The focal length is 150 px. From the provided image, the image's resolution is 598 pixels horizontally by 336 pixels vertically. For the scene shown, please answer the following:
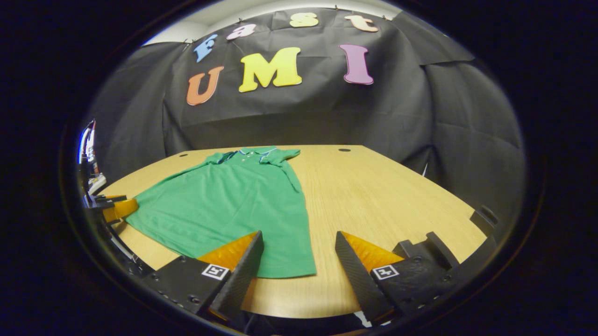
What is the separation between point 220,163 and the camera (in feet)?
1.545

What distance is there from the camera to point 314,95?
0.625m

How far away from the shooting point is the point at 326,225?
7.70 inches

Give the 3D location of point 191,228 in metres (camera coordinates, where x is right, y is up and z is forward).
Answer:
(-0.170, -0.099, 0.169)

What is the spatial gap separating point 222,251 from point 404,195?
32.2cm

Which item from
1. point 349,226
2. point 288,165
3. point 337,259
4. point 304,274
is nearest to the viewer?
point 304,274

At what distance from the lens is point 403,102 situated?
1.803 ft

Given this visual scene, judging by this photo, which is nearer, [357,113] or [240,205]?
[240,205]

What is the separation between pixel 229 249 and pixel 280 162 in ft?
1.203

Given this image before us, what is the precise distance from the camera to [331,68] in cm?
55.4

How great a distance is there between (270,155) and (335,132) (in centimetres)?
38.0

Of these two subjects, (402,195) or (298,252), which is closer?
(298,252)

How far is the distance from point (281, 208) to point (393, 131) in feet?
2.329

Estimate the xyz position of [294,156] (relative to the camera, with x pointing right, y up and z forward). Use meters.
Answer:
(-0.021, 0.067, 0.532)

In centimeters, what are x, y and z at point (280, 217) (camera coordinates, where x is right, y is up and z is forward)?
(-3.1, -7.8, 21.8)

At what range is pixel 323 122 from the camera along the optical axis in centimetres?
69.4

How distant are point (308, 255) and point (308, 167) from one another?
0.304m

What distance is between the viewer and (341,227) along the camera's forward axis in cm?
19.0

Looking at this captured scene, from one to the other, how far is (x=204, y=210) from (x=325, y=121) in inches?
26.06

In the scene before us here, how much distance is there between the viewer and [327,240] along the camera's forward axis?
16.9cm

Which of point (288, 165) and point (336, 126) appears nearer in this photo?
point (288, 165)

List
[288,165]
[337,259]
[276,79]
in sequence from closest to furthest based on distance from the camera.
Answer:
[337,259] → [288,165] → [276,79]

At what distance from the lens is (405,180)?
31.5cm
